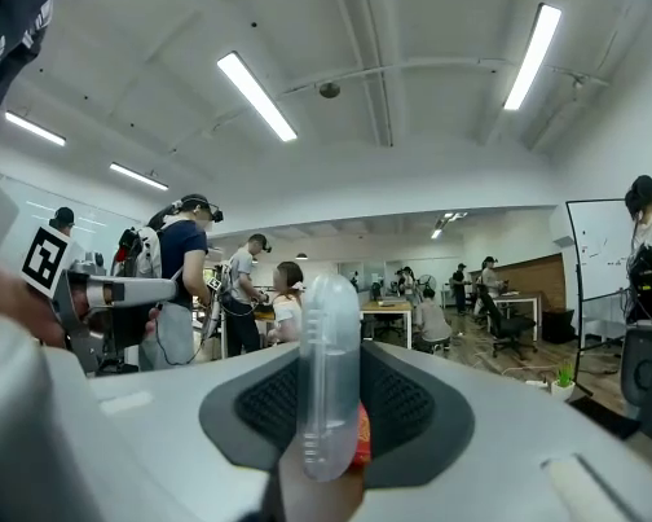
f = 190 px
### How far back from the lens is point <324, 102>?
Around 2.25 meters.

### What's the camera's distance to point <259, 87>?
Around 1.37 meters.

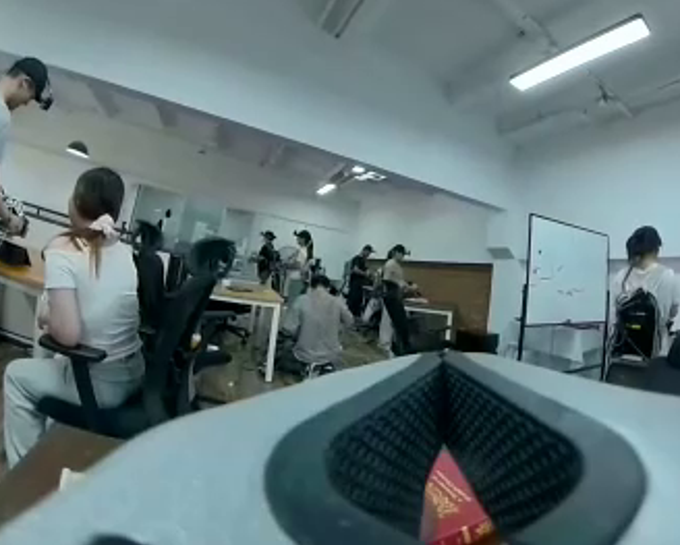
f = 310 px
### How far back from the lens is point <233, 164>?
Around 5.05 meters.

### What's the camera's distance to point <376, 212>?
Around 5.54 meters.

